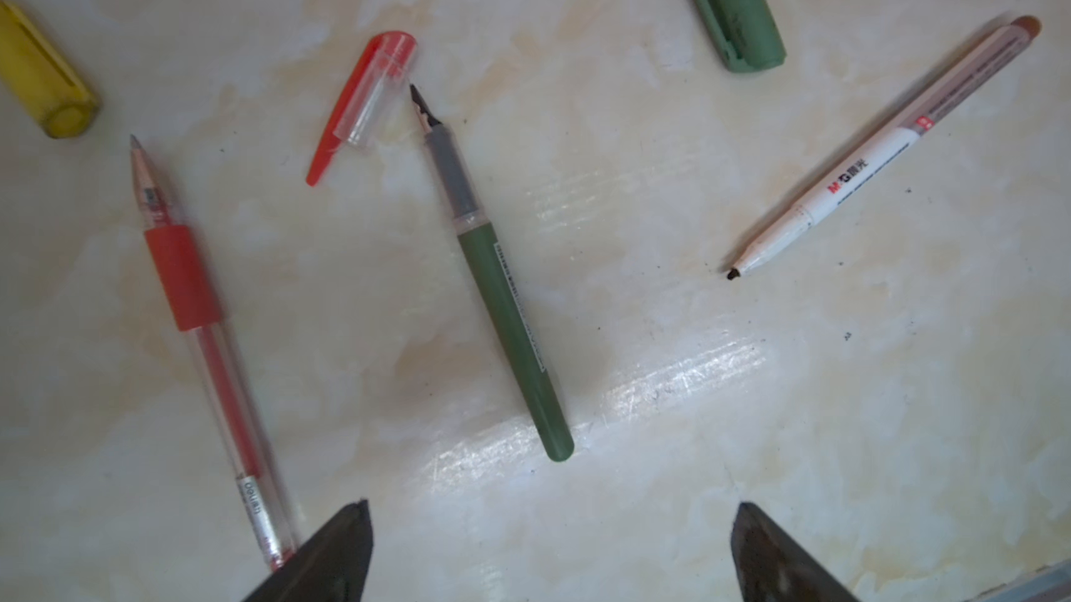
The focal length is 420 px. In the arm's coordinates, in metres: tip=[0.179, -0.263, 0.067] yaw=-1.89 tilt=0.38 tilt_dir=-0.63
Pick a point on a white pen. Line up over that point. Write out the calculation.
White pen: at (1004, 44)
Spot straight below the gripper: (535, 426)
Gap right in the image ~ 0.163 m
Gap up in the image ~ 0.120 m
Image right, in the arm's axes = (cos(yaw), sin(yaw)) = (cos(-1.89), sin(-1.89)) = (-0.314, -0.949)
Image up, in the arm's axes = (-sin(yaw), cos(yaw)) = (0.949, -0.314)
Move = gap right * image right + gap up * image up = 0.163 * (-0.314, -0.949) + 0.120 * (0.949, -0.314) = (0.063, -0.192) m
Target = tip + move = (0.179, -0.263) + (0.063, -0.192) = (0.242, -0.455) m
Length of the move = sqrt(0.063**2 + (-0.192)**2) = 0.202 m
Already lined up (within 0.02 m)? 0.202 >= 0.02, so no
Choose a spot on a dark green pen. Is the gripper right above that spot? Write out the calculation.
Dark green pen: at (478, 237)
Spot straight below the gripper: (535, 426)
Gap right in the image ~ -0.017 m
Gap up in the image ~ 0.060 m
Image right, in the arm's axes = (cos(yaw), sin(yaw)) = (cos(-1.89), sin(-1.89)) = (-0.314, -0.949)
Image up, in the arm's axes = (-sin(yaw), cos(yaw)) = (0.949, -0.314)
Move = gap right * image right + gap up * image up = -0.017 * (-0.314, -0.949) + 0.060 * (0.949, -0.314) = (0.062, -0.003) m
Target = tip + move = (0.179, -0.263) + (0.062, -0.003) = (0.241, -0.266) m
Length of the move = sqrt(0.062**2 + (-0.003)**2) = 0.062 m
Lined up (within 0.02 m)? 0.062 >= 0.02, so no
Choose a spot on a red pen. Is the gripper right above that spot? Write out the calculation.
Red pen: at (169, 237)
Spot straight below the gripper: (535, 426)
Gap right in the image ~ -0.108 m
Gap up in the image ~ 0.060 m
Image right, in the arm's axes = (cos(yaw), sin(yaw)) = (cos(-1.89), sin(-1.89)) = (-0.314, -0.949)
Image up, in the arm's axes = (-sin(yaw), cos(yaw)) = (0.949, -0.314)
Move = gap right * image right + gap up * image up = -0.108 * (-0.314, -0.949) + 0.060 * (0.949, -0.314) = (0.091, 0.084) m
Target = tip + move = (0.179, -0.263) + (0.091, 0.084) = (0.270, -0.179) m
Length of the move = sqrt(0.091**2 + 0.084**2) = 0.124 m
Lined up (within 0.02 m)? 0.124 >= 0.02, so no
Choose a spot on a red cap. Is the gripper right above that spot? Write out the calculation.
Red cap: at (378, 78)
Spot straight below the gripper: (535, 426)
Gap right in the image ~ -0.047 m
Gap up in the image ~ 0.105 m
Image right, in the arm's axes = (cos(yaw), sin(yaw)) = (cos(-1.89), sin(-1.89)) = (-0.314, -0.949)
Image up, in the arm's axes = (-sin(yaw), cos(yaw)) = (0.949, -0.314)
Move = gap right * image right + gap up * image up = -0.047 * (-0.314, -0.949) + 0.105 * (0.949, -0.314) = (0.114, 0.012) m
Target = tip + move = (0.179, -0.263) + (0.114, 0.012) = (0.293, -0.251) m
Length of the move = sqrt(0.114**2 + 0.012**2) = 0.115 m
Lined up (within 0.02 m)? 0.115 >= 0.02, so no
